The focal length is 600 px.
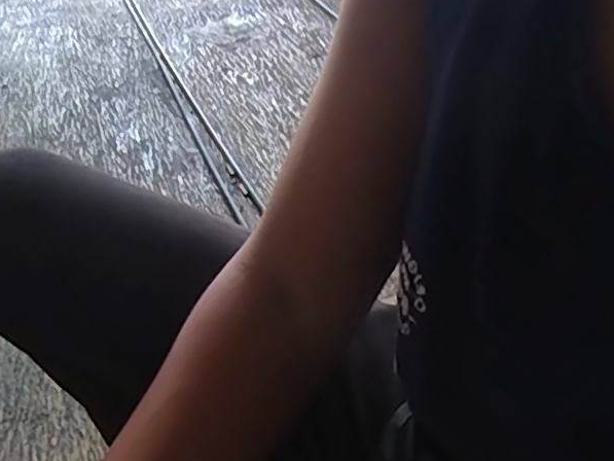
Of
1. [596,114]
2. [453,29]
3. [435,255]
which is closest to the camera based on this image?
[596,114]

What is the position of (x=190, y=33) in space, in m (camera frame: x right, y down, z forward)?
(-0.347, -0.585, 1.752)

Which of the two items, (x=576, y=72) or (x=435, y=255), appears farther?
(x=435, y=255)

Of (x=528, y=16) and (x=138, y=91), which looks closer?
(x=528, y=16)

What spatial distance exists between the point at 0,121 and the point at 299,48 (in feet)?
2.709

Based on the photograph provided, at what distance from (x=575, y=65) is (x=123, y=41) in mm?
1673

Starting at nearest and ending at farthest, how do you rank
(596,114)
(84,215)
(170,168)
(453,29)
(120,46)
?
1. (596,114)
2. (453,29)
3. (84,215)
4. (170,168)
5. (120,46)

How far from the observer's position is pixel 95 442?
74.2 cm

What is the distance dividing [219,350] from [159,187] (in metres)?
0.910

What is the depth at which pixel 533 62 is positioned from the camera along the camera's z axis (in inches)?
7.97

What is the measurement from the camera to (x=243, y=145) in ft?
4.212

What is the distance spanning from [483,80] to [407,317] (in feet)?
0.355

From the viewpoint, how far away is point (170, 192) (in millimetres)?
1155

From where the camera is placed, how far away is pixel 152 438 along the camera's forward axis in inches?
11.85

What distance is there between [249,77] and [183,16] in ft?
1.592

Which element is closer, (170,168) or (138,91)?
(170,168)

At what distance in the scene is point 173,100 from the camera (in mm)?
1425

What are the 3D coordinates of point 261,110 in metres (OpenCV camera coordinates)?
(-0.110, -0.284, 1.418)

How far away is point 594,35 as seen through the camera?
0.620 feet

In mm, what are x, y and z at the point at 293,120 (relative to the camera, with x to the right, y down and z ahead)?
(-34, -254, 1392)

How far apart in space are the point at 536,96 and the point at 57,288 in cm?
33.4

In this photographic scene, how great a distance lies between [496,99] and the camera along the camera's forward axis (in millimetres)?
214

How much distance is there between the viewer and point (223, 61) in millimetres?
1614
